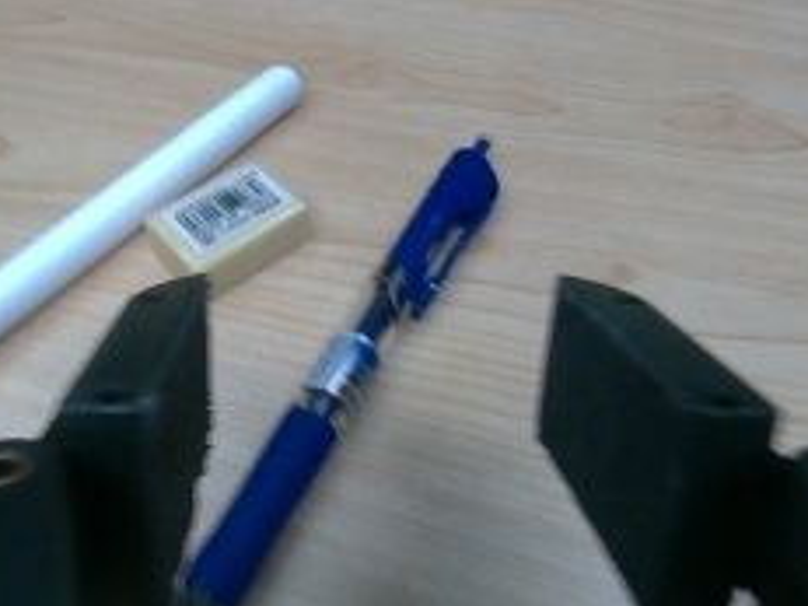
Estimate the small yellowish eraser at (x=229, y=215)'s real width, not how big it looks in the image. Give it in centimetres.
About 2.4 centimetres.
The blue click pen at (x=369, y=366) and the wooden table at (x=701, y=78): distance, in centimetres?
About 15.0 centimetres.
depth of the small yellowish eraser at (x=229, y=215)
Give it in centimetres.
About 17.6 centimetres.
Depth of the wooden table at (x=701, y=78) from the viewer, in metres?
About 0.225 metres.
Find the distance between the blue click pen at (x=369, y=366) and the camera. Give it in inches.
About 6.1 inches.
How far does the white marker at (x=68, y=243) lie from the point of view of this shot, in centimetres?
About 17.5 centimetres.
